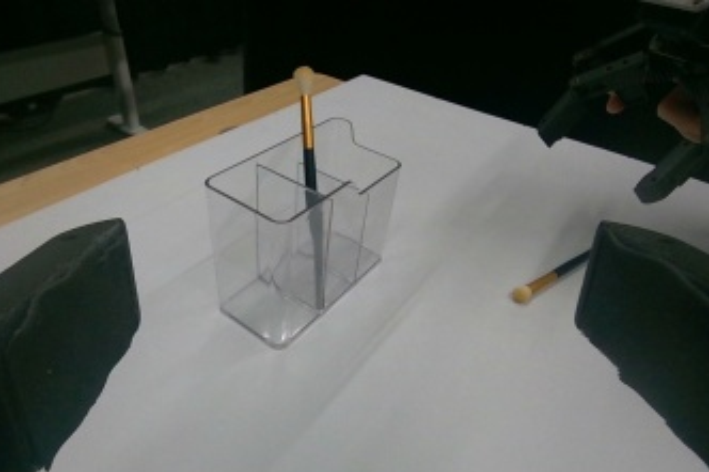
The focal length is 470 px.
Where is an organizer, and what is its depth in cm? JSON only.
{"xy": [297, 236], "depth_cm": 24.9}
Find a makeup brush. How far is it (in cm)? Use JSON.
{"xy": [522, 293], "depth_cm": 34.7}
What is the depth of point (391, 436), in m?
0.258
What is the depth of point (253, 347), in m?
0.300
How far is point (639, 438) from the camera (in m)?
0.266
